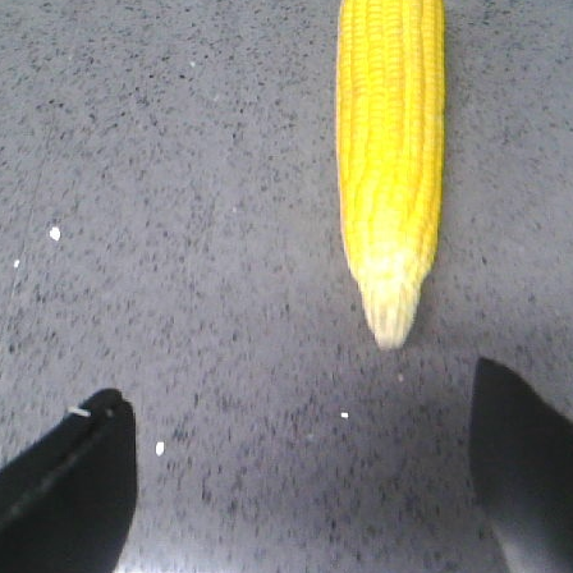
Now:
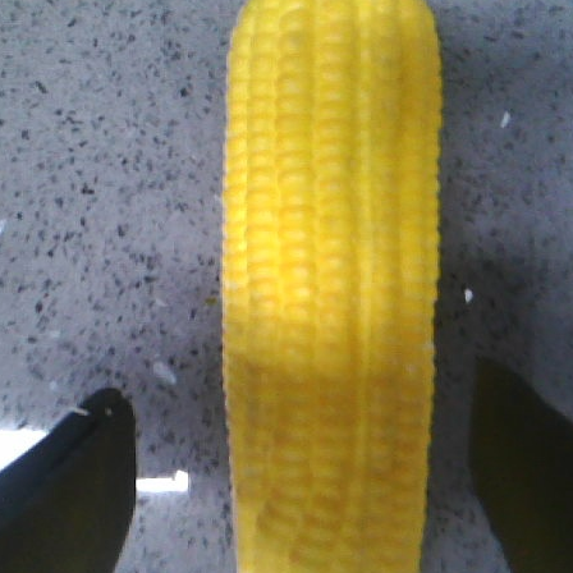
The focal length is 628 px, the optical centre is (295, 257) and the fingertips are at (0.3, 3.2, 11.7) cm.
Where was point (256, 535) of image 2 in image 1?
[355, 196]
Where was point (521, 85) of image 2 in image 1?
[489, 45]
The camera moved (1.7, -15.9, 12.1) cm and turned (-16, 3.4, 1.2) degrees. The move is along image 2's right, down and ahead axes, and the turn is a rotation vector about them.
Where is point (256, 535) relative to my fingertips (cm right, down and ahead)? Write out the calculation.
Match in image 1: (355, 196)
Lens distortion: small
Without the rotation = (355, 196) rotated by (16, -3.4, -1.2) degrees = (317, 9)
Parallax in y = 9 - 535 = -526 px
Pixels from centre = 9 - 257 = -248 px
Depth = (focal length · move down - pixels from centre · move ahead) / parallax = (628 · (-15.9) - (-248) · 12.1) / (-526) = (-9985.2 - (-3000.8)) / (-526) = -6984.4 / (-526) = 13.3 cm
Right of the camera = (x - centre x) · depth / focal length = (256 - 295) · 13.3 / 628 = -0.8 cm
Down from the camera = (y - centre y) · depth / focal length = (535 - 257) · 13.3 / 628 = 5.9 cm
Offset = (right, down, depth) - fingertips = (-0.8, 5.9, 13.3) - (0.3, 3.2, 11.7) = (-1.1, 2.7, 1.6) cm
If I closed now, would that point be between the fingertips? no
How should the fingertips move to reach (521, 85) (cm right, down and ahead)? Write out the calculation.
Match in image 1: (489, 45)
Lens distortion: small
Without the rotation = (489, 45) rotated by (16, -3.4, -1.2) degrees = (467, -175)
Parallax in y = -175 - 85 = -260 px
Pixels from centre = -175 - 257 = -432 px
Depth = (focal length · move down - pixels from centre · move ahead) / parallax = (628 · (-15.9) - (-432) · 12.1) / (-260) = (-9985.2 - (-5227.2)) / (-260) = -4758 / (-260) = 18.3 cm
Right of the camera = (x - centre x) · depth / focal length = (521 - 295) · 18.3 / 628 = 6.6 cm
Down from the camera = (y - centre y) · depth / focal length = (85 - 257) · 18.3 / 628 = -5.0 cm
Offset = (right, down, depth) - fingertips = (6.6, -5.0, 18.3) - (0.3, 3.2, 11.7) = (6.3, -8.2, 6.6) cm
If I closed now, would that point be between the fingertips? no
